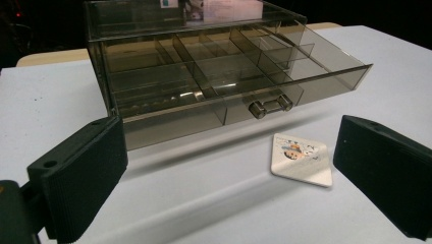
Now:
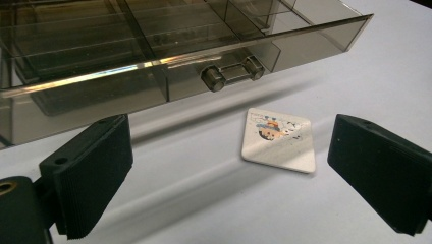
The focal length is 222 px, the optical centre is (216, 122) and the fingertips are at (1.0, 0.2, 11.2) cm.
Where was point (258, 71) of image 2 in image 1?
[288, 105]
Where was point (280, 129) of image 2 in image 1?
[302, 151]
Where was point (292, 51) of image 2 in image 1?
[312, 90]
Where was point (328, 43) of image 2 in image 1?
[340, 84]
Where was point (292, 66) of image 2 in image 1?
[312, 101]
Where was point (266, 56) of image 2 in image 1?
[293, 94]
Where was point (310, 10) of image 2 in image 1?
[323, 58]
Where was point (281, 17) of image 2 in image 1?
[300, 62]
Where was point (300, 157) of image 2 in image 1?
[319, 173]
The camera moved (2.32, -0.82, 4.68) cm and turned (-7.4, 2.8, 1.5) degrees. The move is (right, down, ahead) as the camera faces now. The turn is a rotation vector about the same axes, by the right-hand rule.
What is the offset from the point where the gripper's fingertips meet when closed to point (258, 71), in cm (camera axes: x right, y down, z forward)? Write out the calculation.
In image 1: (288, 105)
Lens distortion: small
Corrected for the turn = (288, 105) rotated by (7.4, -2.8, -1.5) degrees = (277, 74)
Shift in x = 277 - 258 = 19 px
Pixels from centre = 277 - 216 = 61 px
Depth = (focal length * move right - pixels from centre * move ahead) / shift = (222 * 2.32 - 61 * 4.68) / 19 = (515.04 - 285.48) / 19 = 229.56 / 19 = 12.1 cm
Right of the camera = (x - centre x) * depth / focal length = (258 - 216) * 12.1 / 222 = 2.3 cm
Down from the camera = (y - centre y) * depth / focal length = (71 - 122) * 12.1 / 222 = -2.8 cm
Offset = (right, down, depth) - fingertips = (2.3, -2.8, 12.1) - (1.0, 0.2, 11.2) = (1.3, -3.0, 0.9) cm
Would closing now pinch that exact spot? no
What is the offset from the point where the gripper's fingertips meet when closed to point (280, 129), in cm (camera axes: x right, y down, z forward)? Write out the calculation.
In image 1: (302, 151)
Lens distortion: small
Corrected for the turn = (302, 151) rotated by (7.4, -2.8, -1.5) degrees = (289, 120)
Shift in x = 289 - 280 = 9 px, too small to triangulate
Estimated depth ≈ 19.1 cm
Right of the camera = (x - centre x) * depth / focal length = (280 - 216) * 19.1 / 222 = 5.5 cm
Down from the camera = (y - centre y) * depth / focal length = (129 - 122) * 19.1 / 222 = 0.6 cm
Offset = (right, down, depth) - fingertips = (5.5, 0.6, 19.1) - (1.0, 0.2, 11.2) = (4.5, 0.4, 7.9) cm
Would closing now pinch that exact spot? no
